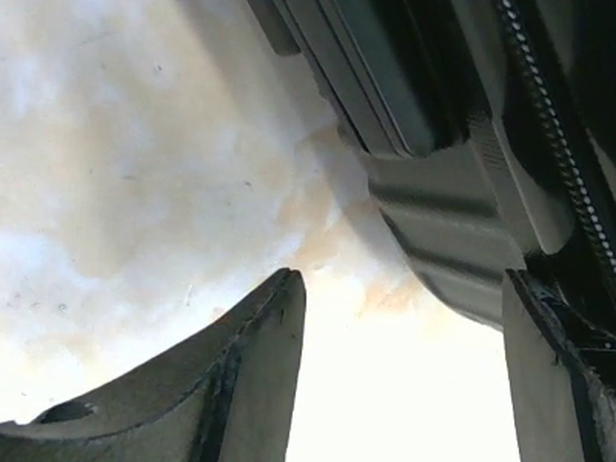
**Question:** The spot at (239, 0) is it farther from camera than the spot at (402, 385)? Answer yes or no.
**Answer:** no

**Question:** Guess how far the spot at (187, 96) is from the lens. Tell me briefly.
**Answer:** 19.1 centimetres from the camera.

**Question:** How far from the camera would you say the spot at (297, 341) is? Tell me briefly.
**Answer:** That's 14.4 centimetres.

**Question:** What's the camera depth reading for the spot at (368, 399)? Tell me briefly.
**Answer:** It's roughly 22.7 centimetres from the lens.

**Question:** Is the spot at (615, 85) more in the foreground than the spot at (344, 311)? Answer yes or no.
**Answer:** yes

